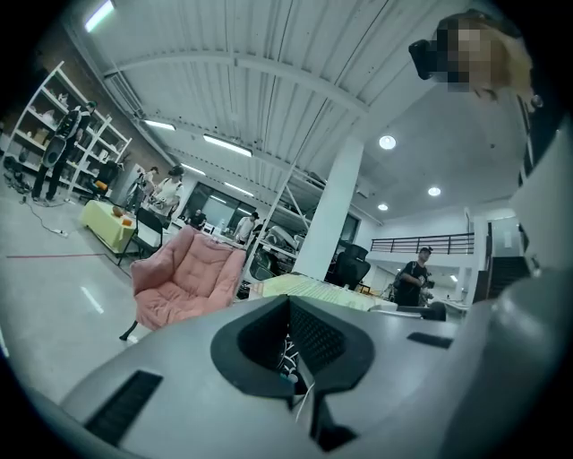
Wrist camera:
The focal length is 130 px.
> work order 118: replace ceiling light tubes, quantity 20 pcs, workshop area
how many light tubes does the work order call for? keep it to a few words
20 pcs
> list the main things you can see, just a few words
pink armchair, shelves, tables, people, white pillar, ceiling lights
> Which lies at a shorter distance from the camera: the point at (193, 299) or the point at (196, 160)?
The point at (193, 299) is the nearer one.
> Can you estimate how far the chair at (183, 279) is from the point at (363, 250) (meters)? No need to be exact.
Looks like 2.0 metres.
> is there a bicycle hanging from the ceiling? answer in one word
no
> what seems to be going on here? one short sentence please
people are standing around and working in a workshop-like room, but no clear gripper task is visible.
> Determine whether the chair at (183, 279) is located at a distance greater than 2 metres from the camera.
No.
> The point at (363, 250) is less than 4 metres from camera, true?
Yes.
